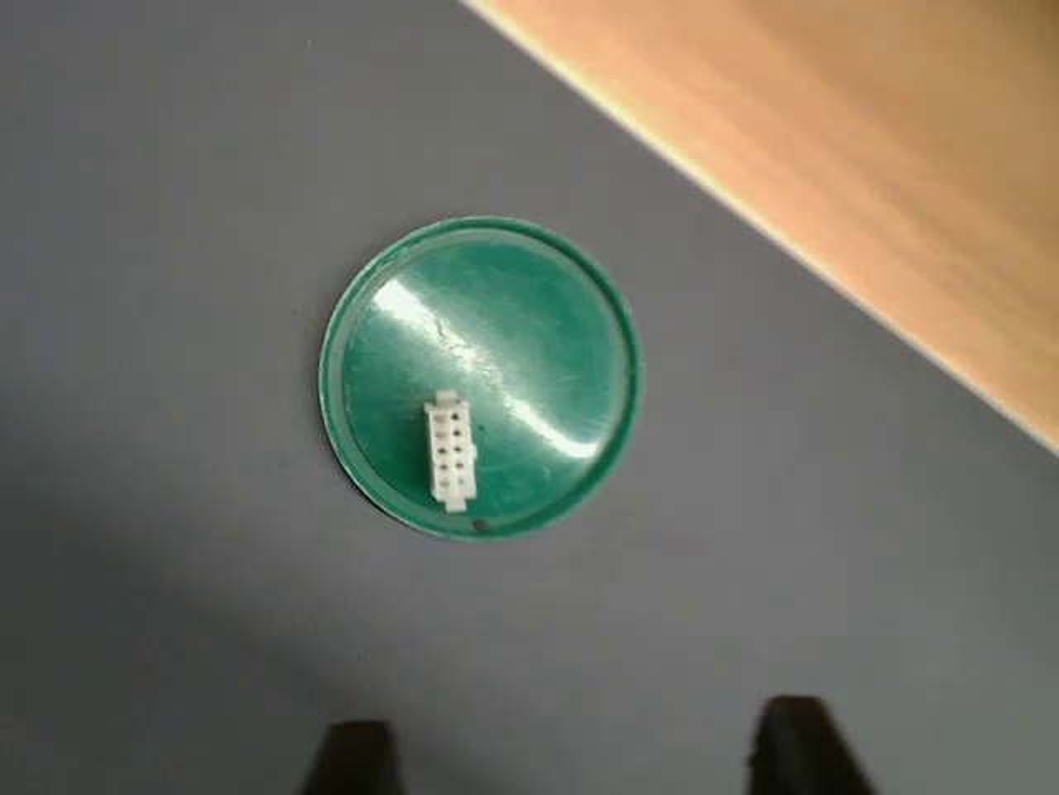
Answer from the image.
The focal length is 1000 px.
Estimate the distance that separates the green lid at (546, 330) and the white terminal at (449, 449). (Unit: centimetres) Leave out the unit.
4.8
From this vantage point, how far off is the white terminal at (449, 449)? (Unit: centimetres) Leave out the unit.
26.8
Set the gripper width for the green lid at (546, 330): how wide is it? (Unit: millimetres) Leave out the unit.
93
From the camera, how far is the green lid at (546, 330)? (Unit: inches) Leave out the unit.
11.4
